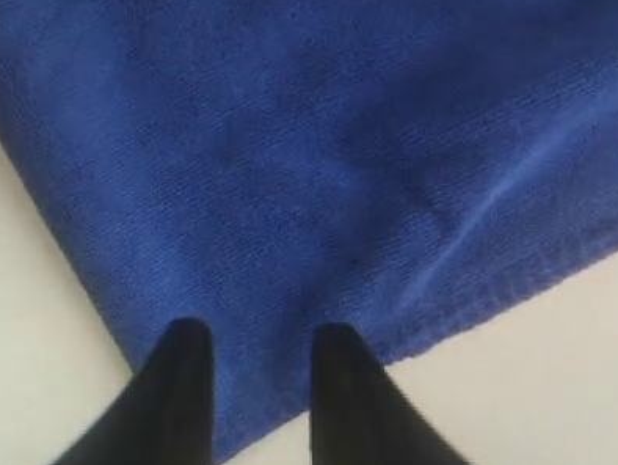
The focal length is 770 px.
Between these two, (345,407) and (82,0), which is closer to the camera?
(345,407)

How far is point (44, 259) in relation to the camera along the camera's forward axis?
0.195 metres

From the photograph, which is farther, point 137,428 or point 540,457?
point 540,457

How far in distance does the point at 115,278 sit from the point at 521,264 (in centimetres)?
9.9

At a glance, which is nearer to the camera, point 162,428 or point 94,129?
point 162,428

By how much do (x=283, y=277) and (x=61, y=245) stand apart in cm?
5.5

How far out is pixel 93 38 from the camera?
0.179 meters

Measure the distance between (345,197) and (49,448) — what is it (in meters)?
0.103

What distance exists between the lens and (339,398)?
0.311ft

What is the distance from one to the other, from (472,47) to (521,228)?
1.78 inches

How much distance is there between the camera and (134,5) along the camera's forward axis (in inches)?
7.03

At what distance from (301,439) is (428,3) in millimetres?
115

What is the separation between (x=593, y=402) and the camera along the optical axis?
20.4 centimetres

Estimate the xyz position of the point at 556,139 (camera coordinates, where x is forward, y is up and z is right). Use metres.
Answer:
(0.183, 0.022, 0.057)

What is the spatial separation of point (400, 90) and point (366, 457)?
0.117 meters

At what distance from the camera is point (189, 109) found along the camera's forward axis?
18.4 centimetres

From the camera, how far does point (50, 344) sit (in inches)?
7.88

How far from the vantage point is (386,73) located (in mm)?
183

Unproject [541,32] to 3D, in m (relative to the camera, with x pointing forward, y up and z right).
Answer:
(0.177, 0.046, 0.053)

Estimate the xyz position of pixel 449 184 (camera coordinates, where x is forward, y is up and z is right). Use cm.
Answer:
(18.5, 1.1, 3.3)

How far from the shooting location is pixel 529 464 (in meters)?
0.208
